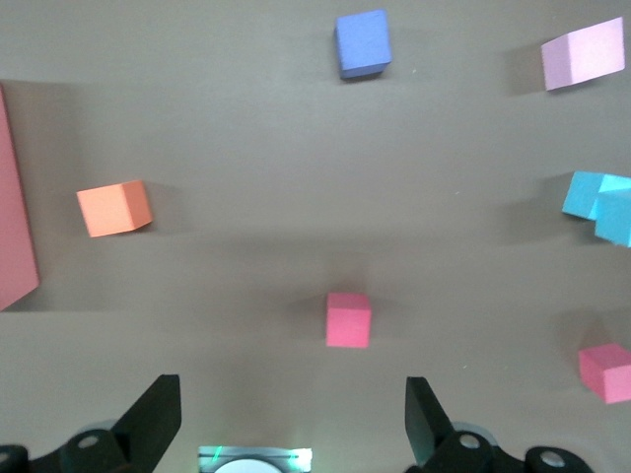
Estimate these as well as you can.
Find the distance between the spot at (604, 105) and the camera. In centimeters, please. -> 51.8
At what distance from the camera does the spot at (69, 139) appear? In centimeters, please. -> 53.4
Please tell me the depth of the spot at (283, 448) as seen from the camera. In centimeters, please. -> 66.9
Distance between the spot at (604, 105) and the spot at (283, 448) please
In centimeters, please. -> 73.0
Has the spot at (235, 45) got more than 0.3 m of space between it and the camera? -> Yes.
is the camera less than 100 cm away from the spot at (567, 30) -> Yes.
